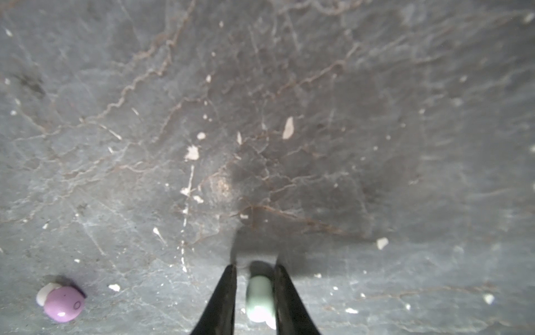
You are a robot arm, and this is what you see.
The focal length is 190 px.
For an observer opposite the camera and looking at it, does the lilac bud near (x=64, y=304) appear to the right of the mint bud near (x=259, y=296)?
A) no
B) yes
B)
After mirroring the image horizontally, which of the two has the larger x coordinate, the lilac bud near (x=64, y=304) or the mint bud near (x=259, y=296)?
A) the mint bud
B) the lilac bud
B)
